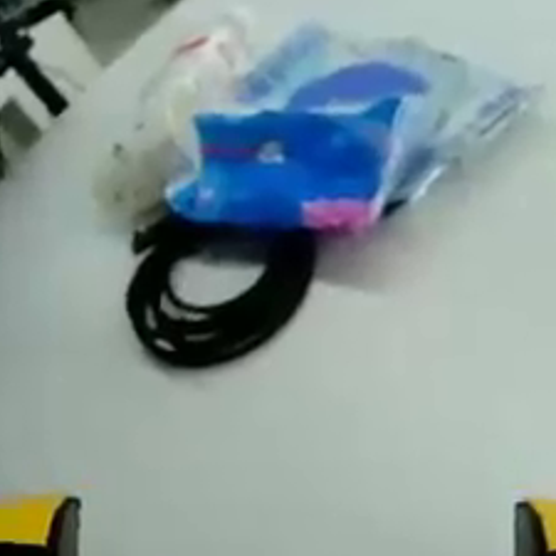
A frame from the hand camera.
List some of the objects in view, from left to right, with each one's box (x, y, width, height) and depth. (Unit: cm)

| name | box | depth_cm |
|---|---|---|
| clear plastic bag | [94, 17, 161, 205] | 38.0 |
| coiled black cable | [126, 217, 193, 151] | 24.9 |
| blue plastic package | [168, 25, 363, 207] | 25.6 |

